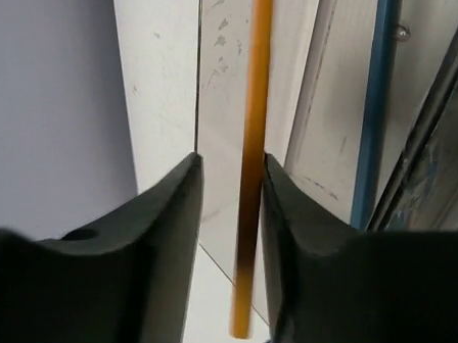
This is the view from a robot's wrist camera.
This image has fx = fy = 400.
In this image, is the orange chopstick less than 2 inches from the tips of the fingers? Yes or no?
Yes.
